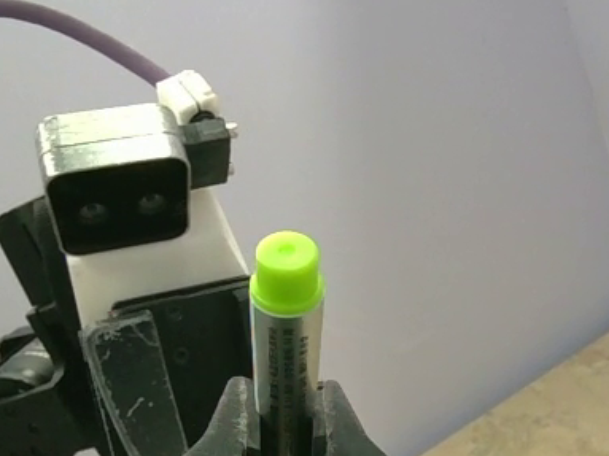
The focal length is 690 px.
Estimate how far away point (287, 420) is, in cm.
11.6
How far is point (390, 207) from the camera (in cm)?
79.7
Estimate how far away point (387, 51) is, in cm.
76.4
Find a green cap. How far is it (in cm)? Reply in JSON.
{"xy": [285, 280], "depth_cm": 9.6}
